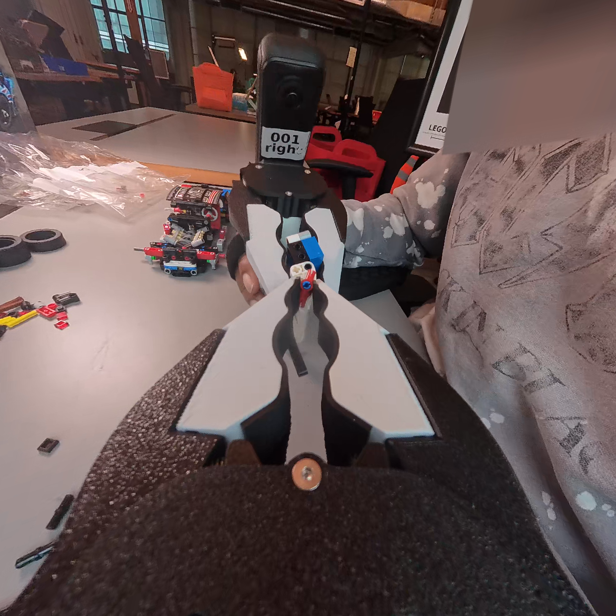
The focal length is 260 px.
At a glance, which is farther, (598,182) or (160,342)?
(160,342)

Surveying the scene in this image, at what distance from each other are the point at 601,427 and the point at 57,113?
4189 mm

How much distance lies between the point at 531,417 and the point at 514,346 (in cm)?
5.2

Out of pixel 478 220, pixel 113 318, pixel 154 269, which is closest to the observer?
pixel 478 220

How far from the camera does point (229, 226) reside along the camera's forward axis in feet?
1.572

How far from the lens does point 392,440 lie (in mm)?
62

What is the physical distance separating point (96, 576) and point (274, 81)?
0.232 m

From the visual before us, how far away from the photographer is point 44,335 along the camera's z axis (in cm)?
24.6

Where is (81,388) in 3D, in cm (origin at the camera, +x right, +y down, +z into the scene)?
(-18.5, 6.6, 21.2)

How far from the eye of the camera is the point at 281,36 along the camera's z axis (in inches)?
6.41

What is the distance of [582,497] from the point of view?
0.159 meters

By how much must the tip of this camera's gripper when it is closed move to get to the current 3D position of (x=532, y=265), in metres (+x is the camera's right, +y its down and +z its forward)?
(0.170, -0.018, 0.044)

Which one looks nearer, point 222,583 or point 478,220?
point 222,583

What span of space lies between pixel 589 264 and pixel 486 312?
70mm

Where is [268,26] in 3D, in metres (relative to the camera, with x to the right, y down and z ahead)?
(-0.754, -5.350, 4.917)

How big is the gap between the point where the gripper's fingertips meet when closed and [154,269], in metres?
0.288

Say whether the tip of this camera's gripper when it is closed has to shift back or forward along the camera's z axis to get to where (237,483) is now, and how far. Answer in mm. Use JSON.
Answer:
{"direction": "back", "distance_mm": 103}

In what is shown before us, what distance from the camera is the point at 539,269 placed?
0.630 feet

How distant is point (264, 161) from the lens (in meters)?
0.231

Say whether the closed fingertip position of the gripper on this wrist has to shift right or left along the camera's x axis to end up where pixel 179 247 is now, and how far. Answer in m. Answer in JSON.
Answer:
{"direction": "left", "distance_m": 0.175}

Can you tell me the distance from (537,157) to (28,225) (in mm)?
626

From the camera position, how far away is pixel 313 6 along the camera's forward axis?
4502 millimetres

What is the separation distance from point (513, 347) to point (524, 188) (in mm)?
131

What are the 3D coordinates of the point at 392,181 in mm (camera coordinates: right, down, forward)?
(335, -502, 1027)

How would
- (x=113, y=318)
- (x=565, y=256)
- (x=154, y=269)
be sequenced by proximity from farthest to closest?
(x=154, y=269) → (x=113, y=318) → (x=565, y=256)

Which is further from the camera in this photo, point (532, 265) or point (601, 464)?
point (532, 265)

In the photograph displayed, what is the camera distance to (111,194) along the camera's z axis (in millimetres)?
440
